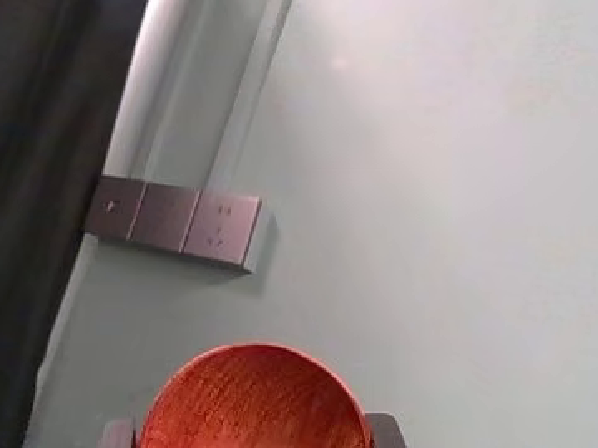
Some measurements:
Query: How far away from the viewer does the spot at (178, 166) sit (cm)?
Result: Around 89.0cm.
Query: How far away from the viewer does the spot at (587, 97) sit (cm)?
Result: Around 73.2cm.
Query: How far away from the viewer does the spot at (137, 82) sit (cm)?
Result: Around 93.1cm.
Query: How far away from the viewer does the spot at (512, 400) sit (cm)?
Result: Around 67.6cm.
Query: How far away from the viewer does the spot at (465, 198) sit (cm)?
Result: Around 74.9cm.
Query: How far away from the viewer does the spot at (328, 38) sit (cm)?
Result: Around 86.7cm.
